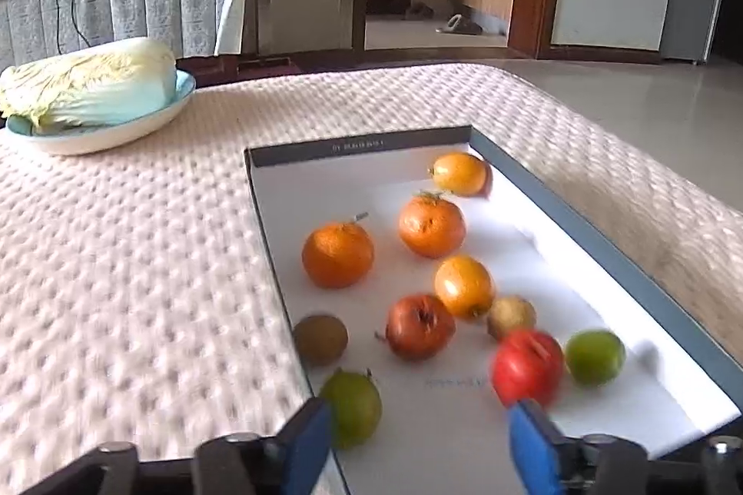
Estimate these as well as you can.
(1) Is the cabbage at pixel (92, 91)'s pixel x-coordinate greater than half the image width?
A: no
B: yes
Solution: A
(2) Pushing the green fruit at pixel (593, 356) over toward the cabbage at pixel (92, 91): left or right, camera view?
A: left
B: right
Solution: A
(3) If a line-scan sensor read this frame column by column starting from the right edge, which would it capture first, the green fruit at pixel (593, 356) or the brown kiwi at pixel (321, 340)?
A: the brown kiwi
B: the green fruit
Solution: B
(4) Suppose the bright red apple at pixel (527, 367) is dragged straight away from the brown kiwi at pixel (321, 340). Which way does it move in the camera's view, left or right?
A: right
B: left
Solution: A
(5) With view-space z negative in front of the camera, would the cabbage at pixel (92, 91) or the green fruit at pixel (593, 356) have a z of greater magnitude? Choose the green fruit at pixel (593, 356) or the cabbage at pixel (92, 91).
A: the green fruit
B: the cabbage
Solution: B
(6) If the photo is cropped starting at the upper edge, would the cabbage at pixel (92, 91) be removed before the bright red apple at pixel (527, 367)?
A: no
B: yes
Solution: B
